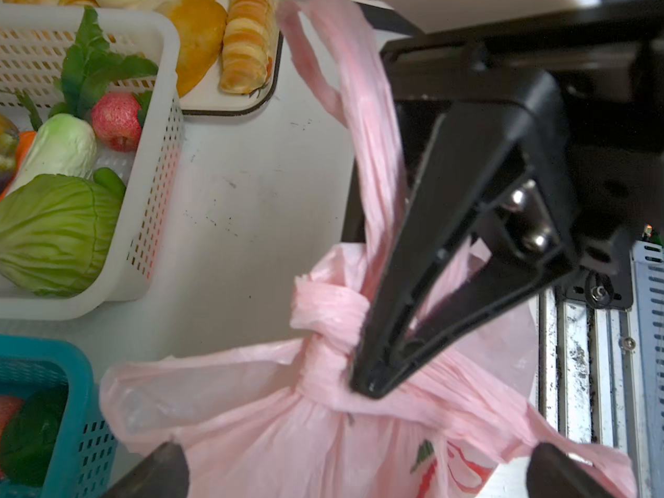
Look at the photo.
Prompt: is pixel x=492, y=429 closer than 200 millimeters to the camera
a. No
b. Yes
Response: b

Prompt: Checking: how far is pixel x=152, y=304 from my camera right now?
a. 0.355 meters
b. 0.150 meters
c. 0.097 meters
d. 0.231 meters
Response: a

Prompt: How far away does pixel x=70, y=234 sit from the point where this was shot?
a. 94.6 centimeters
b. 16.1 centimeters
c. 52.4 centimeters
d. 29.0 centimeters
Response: d

